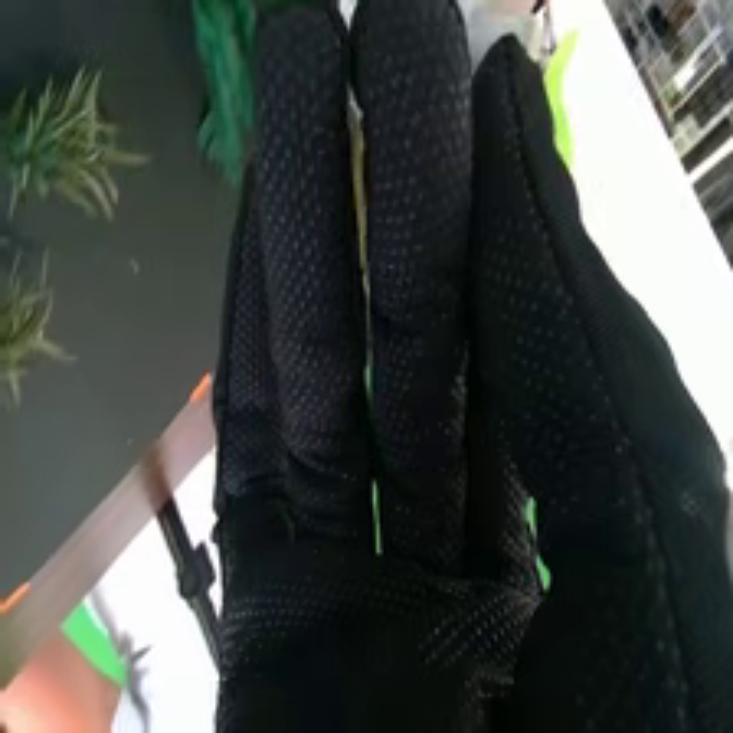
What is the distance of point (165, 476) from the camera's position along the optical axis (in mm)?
363

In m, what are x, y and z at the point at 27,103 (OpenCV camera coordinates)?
(-0.151, -0.065, 0.162)

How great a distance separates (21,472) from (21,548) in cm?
7.1

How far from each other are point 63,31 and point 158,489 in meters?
0.272

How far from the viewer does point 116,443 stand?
9.90 inches

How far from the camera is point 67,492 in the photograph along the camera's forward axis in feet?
0.797

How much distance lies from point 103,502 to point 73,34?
0.685 feet

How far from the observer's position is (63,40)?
16.5 cm

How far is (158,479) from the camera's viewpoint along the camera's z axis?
0.357m

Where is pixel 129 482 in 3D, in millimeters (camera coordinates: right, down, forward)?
(-201, 56, 306)

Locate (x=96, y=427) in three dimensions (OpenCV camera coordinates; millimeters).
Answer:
(-167, 22, 224)

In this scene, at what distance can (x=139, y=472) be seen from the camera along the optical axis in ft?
1.018

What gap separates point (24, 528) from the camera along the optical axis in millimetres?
230

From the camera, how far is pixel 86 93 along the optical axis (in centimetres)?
17.0

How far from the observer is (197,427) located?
344 millimetres
